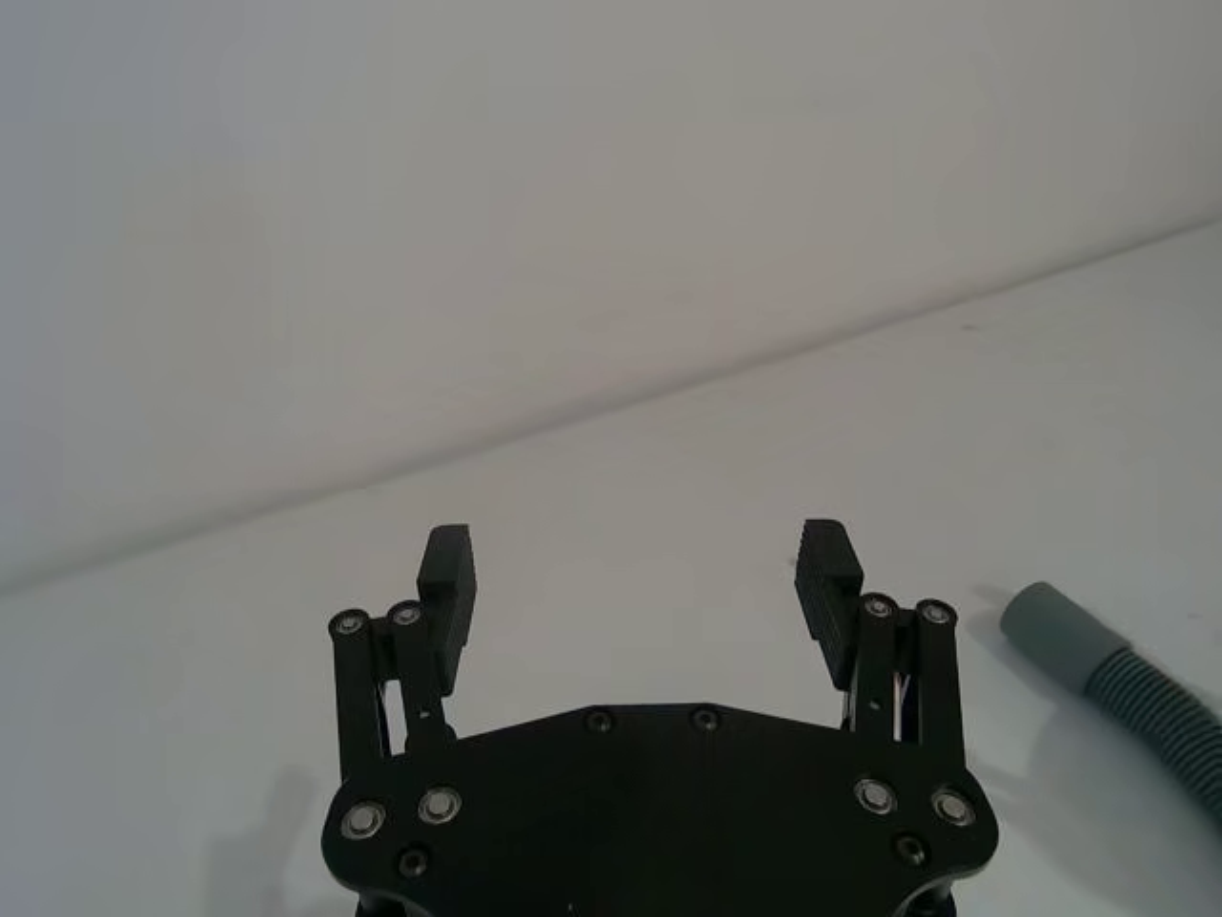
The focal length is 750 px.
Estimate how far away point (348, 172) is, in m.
0.313
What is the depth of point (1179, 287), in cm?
55.9
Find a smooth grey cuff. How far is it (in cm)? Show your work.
Location: (1047, 621)
Opposite edges: (1012, 602), (1098, 665)
Span in the image = sqrt((1098 - 1012)^2 + (665 - 602)^2) = 107 px
Physical span: about 3.7 cm
Distance from the camera = focal length * physical span / span in the image = 750 * 3.7 / 107 = 25.9 cm
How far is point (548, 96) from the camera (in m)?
0.334
